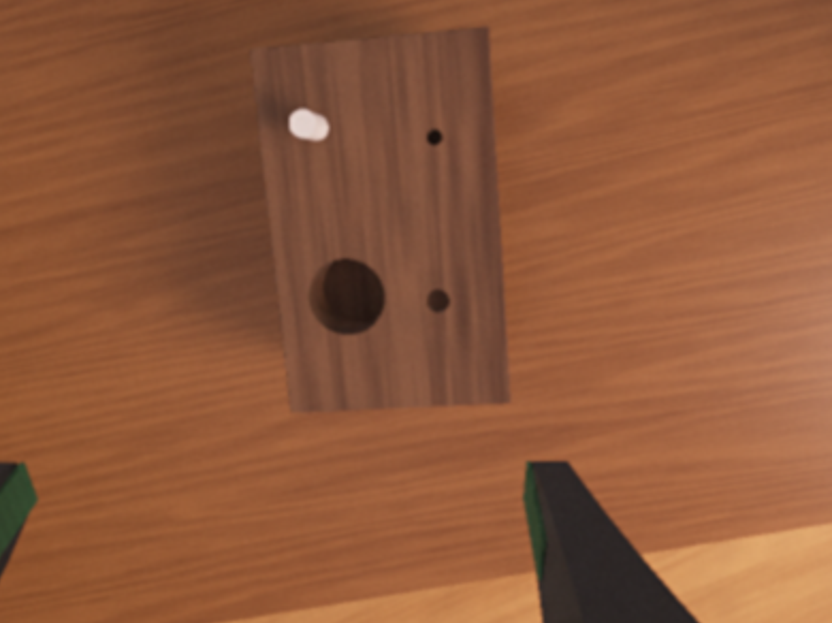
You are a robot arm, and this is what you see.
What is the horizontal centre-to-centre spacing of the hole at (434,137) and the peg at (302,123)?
~1.9 inches

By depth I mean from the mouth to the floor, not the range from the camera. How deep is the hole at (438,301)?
~0.2 inches

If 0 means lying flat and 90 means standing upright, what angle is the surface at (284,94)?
~0 deg

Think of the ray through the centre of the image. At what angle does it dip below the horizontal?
~77 deg

